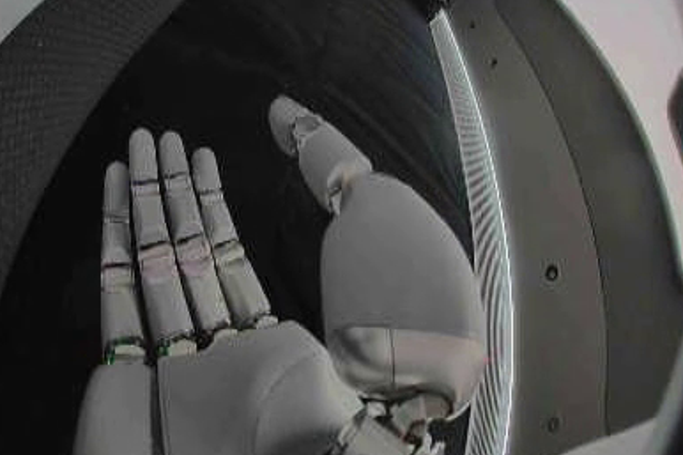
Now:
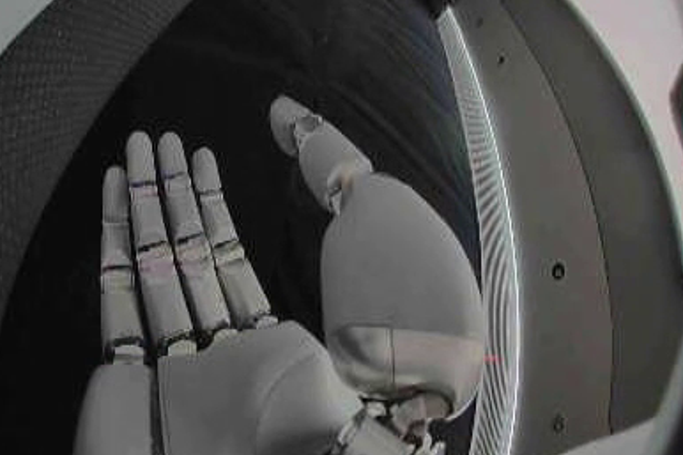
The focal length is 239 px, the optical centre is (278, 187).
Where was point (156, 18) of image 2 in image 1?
[144, 21]
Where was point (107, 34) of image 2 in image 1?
[91, 39]
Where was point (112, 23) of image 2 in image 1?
[97, 28]
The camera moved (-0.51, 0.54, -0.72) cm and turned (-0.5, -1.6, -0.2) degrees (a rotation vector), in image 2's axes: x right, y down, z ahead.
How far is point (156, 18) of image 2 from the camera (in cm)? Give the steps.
In image 1: (144, 21)
Lens distortion: too large to triangulate
Depth ≈ 29.2 cm
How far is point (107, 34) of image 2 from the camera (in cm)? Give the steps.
In image 1: (91, 39)
Lens distortion: too large to triangulate
Depth ≈ 19.8 cm
